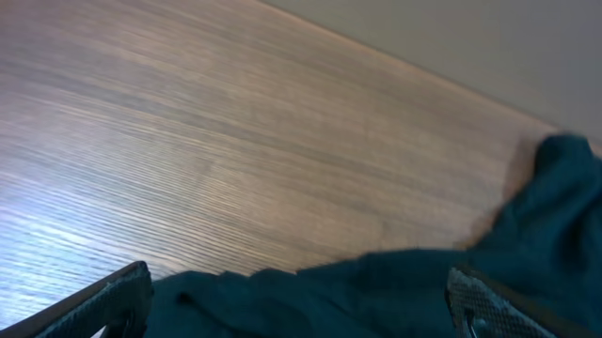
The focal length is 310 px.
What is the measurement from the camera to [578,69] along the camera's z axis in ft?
1.373

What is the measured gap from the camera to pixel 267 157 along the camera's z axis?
28.7 cm

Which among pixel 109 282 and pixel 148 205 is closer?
pixel 109 282

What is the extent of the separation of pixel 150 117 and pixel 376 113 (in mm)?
250

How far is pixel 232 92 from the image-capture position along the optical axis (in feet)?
1.047

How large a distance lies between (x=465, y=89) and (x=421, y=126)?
151 millimetres

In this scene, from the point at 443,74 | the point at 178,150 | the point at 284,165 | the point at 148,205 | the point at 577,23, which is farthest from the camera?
the point at 443,74

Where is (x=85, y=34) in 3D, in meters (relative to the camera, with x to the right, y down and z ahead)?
(-0.216, -0.136, 0.301)

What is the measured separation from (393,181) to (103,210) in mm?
260

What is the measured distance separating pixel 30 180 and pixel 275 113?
20.7cm

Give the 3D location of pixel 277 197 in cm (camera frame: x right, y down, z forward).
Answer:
(-2.0, 2.4, 26.7)

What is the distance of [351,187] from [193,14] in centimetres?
28.3

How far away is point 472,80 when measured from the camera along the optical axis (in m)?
0.464

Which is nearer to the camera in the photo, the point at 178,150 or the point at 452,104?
the point at 178,150

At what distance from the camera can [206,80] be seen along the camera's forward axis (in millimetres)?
317

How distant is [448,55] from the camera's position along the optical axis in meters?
0.441

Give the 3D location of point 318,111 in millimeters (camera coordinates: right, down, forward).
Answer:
(19, -66, 343)

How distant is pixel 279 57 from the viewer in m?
0.375

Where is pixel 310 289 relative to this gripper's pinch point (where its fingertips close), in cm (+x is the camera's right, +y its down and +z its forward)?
(0.8, 5.3, 12.5)

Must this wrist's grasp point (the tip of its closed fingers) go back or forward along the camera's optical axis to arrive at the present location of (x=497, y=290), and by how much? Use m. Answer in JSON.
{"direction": "back", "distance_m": 0.023}

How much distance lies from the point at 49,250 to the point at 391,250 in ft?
0.841

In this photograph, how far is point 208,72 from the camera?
0.324m

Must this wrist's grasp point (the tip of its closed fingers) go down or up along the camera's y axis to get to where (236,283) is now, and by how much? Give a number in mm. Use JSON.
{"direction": "down", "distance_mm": 46}

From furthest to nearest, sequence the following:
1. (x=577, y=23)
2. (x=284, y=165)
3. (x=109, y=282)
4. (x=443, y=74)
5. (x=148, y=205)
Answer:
(x=443, y=74) > (x=577, y=23) > (x=284, y=165) > (x=148, y=205) > (x=109, y=282)

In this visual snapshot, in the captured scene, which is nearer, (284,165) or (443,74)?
(284,165)

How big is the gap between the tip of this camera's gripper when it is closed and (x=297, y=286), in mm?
138

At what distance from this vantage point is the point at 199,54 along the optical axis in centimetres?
33.5
